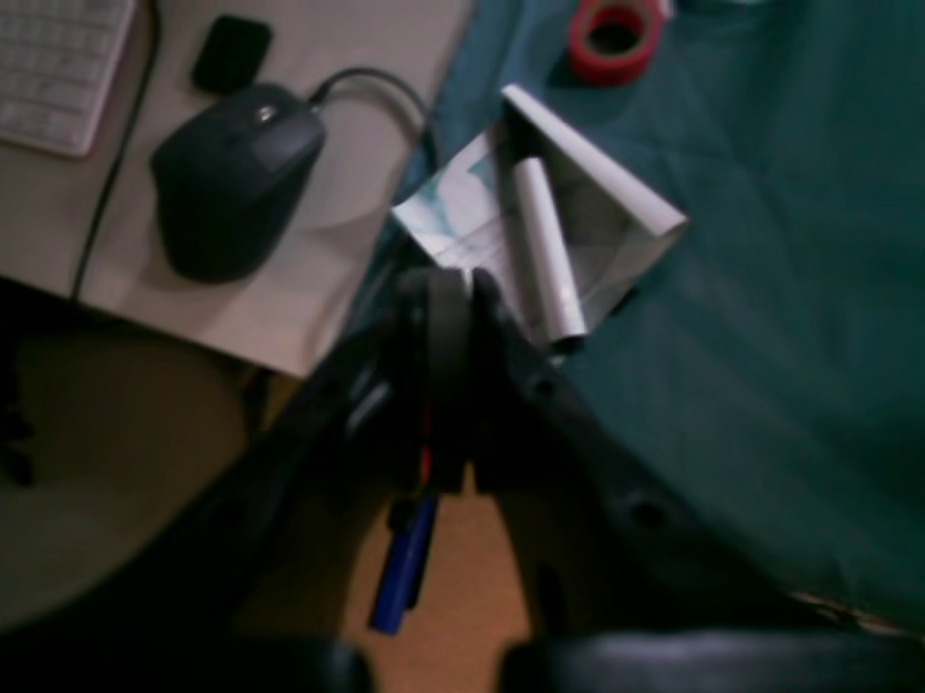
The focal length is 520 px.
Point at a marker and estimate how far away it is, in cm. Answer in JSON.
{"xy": [542, 227], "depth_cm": 26.1}
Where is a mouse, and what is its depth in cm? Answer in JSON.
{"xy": [234, 160], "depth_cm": 26.8}
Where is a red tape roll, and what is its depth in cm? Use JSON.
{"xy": [620, 37], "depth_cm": 28.5}
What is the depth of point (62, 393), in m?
0.657
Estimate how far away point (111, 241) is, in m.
0.326
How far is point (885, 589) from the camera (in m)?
0.223
